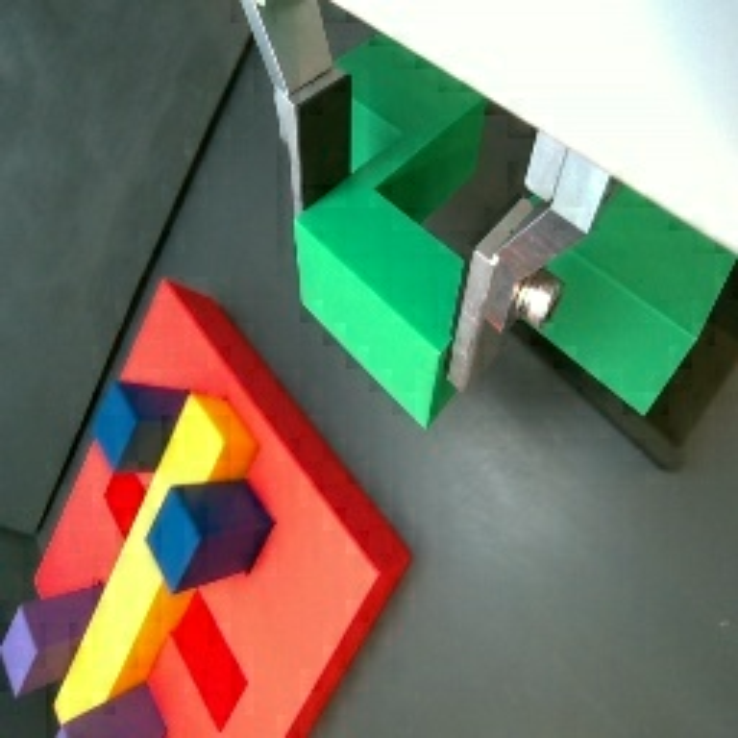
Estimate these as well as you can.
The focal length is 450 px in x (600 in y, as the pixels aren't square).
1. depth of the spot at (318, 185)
170 mm
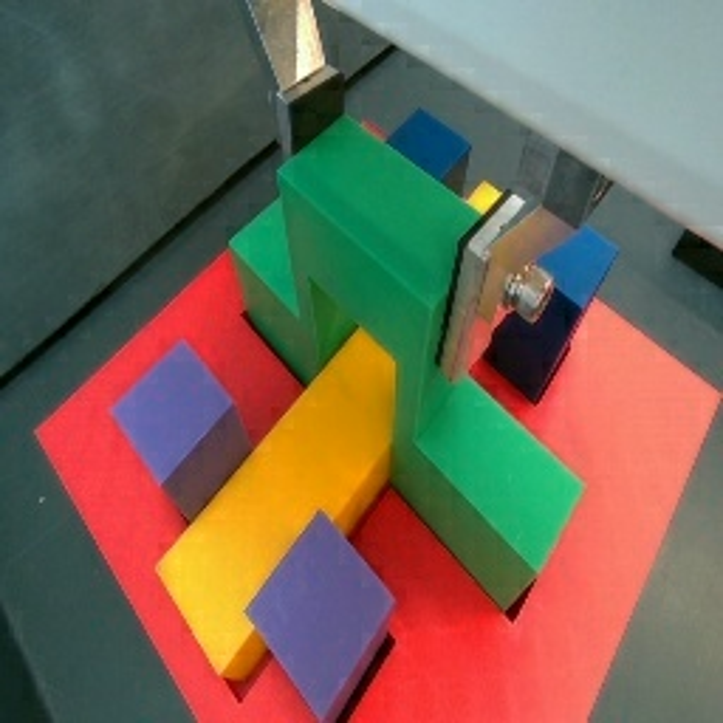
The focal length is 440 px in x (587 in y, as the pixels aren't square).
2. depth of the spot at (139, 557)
179 mm
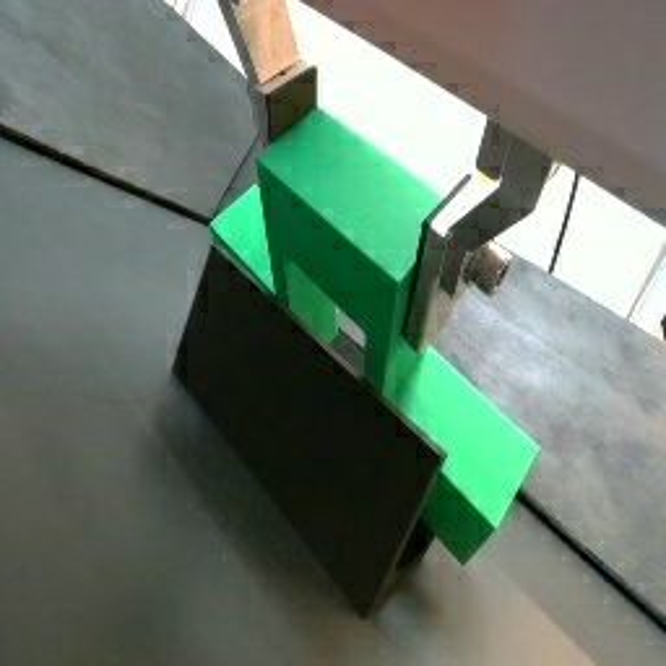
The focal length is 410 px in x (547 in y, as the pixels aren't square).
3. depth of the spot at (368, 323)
176 mm
